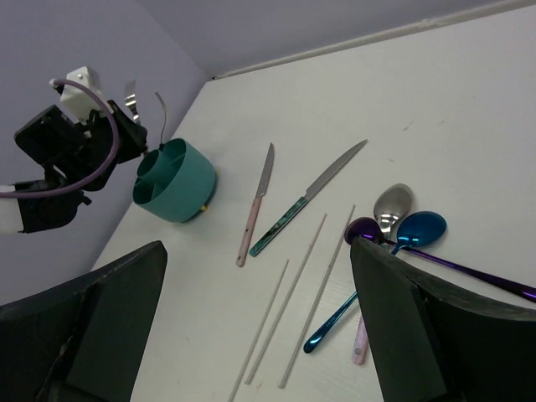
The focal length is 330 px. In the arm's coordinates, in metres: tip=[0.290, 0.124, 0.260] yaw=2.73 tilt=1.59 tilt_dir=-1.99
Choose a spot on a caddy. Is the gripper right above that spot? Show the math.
Caddy: at (174, 180)
Going straight down, the gripper lands at: (414, 365)
Error right in the image ~ -0.281 m
Error up in the image ~ 0.315 m
Image right, in the arm's axes = (cos(yaw), sin(yaw)) = (cos(2.73), sin(2.73)) = (-0.916, 0.400)
Image up, in the arm's axes = (-sin(yaw), cos(yaw)) = (-0.400, -0.916)
Move = error right * image right + error up * image up = -0.281 * (-0.916, 0.400) + 0.315 * (-0.400, -0.916) = (0.131, -0.401) m
Goal = tip + move = (0.290, 0.124) + (0.131, -0.401) = (0.421, -0.277) m
Distance to move = sqrt(0.131**2 + (-0.401)**2) = 0.422 m
Lined up (within 0.02 m)? 0.422 >= 0.02, so no
